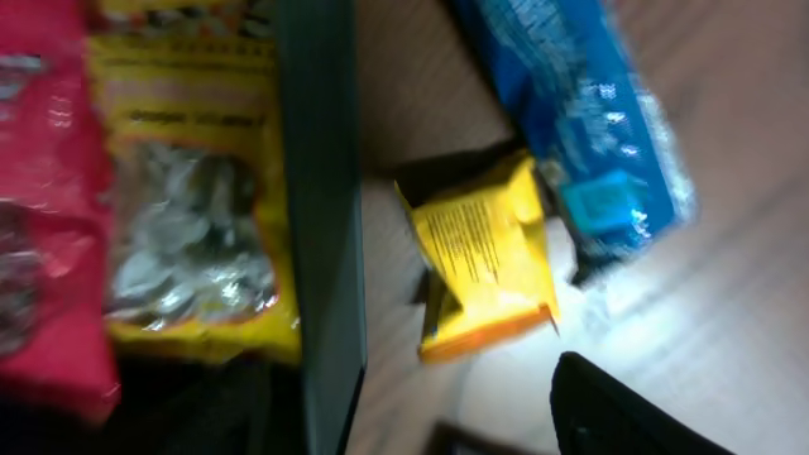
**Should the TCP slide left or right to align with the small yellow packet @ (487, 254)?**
Right.

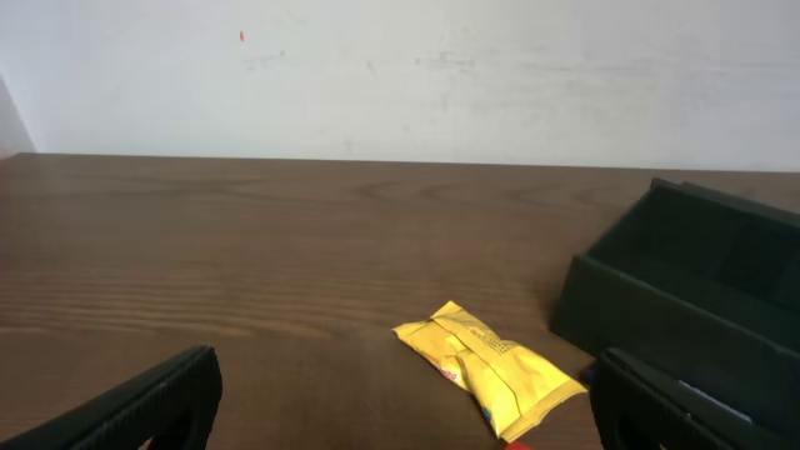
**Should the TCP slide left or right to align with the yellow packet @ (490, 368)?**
Right.

